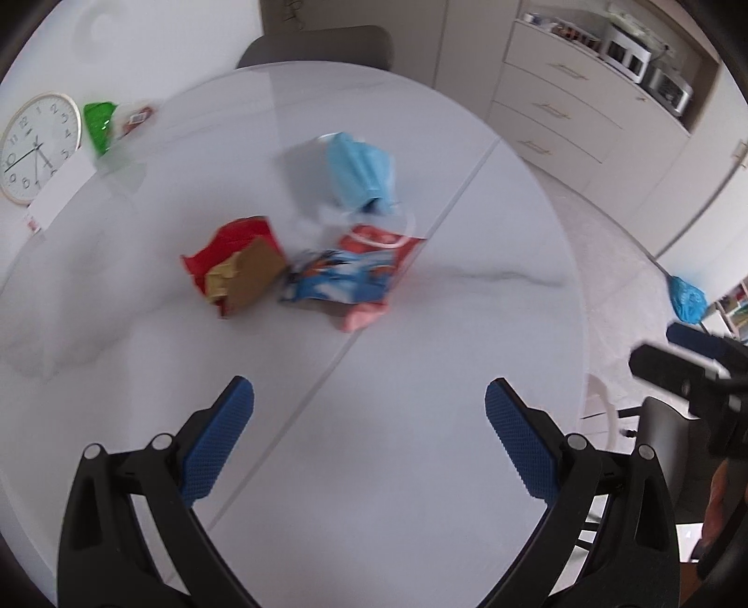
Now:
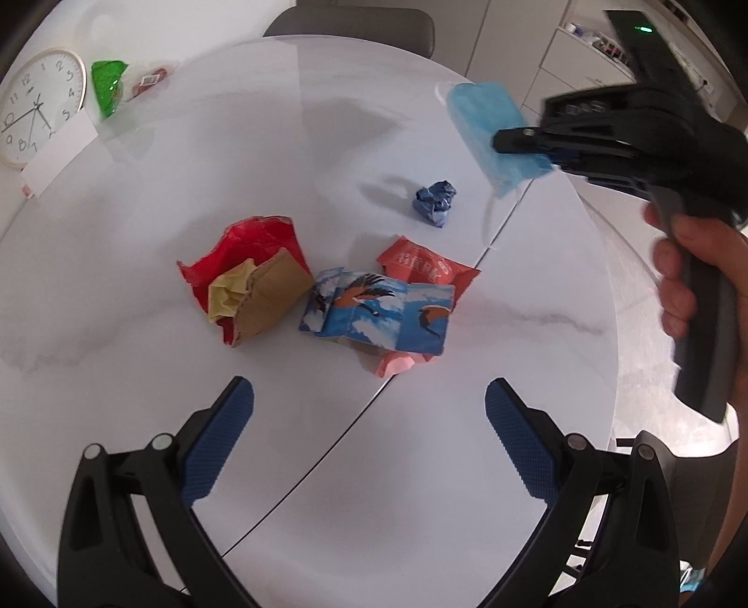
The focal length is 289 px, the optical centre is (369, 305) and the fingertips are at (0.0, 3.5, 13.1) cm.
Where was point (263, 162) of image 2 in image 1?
[245, 178]
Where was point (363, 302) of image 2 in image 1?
[324, 270]
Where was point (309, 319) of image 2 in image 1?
[286, 292]
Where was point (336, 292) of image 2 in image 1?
[305, 267]
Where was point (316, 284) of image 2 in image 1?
[291, 265]
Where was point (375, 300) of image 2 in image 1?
[333, 268]
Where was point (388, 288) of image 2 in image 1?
[344, 259]
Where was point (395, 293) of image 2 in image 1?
[350, 262]
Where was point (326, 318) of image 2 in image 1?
[297, 287]
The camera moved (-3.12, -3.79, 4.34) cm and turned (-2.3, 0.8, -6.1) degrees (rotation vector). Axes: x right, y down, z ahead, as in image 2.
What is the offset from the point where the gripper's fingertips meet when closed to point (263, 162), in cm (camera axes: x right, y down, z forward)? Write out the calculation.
In image 1: (245, 178)
Lens distortion: too large to triangulate
Depth ≈ 26.1 cm
Right of the camera ≈ -11.0 cm
Down from the camera ≈ -14.9 cm
From the fingertips = (right, down, depth) - fingertips = (-11.0, -14.9, 26.1) - (0.0, 3.5, 13.1) = (-11.0, -18.4, 13.0) cm
Would closing now pinch that exact spot? no
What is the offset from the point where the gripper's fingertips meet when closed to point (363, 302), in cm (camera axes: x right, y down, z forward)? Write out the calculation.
In image 1: (324, 270)
Lens distortion: small
Without the rotation = (324, 270) rotated by (2.3, -0.8, 6.1) degrees = (324, 253)
Shift in y = 253 - 302 = -49 px
Pixels from centre = 253 - 305 = -52 px
Depth = (focal length × move down - pixels from centre × move ahead) / shift = (289 × (-3.79) - (-52) × 4.34) / (-49) = (-1095.31 - (-225.68)) / (-49) = -869.63 / (-49) = 17.7 cm
Right of the camera = (x - centre x) × depth / focal length = (363 - 369) × 17.7 / 289 = -0.4 cm
Down from the camera = (y - centre y) × depth / focal length = (302 - 305) × 17.7 / 289 = -0.2 cm
From the fingertips = (right, down, depth) - fingertips = (-0.4, -0.2, 17.7) - (0.0, 3.5, 13.1) = (-0.4, -3.7, 4.6) cm
Would closing now pinch that exact spot? no
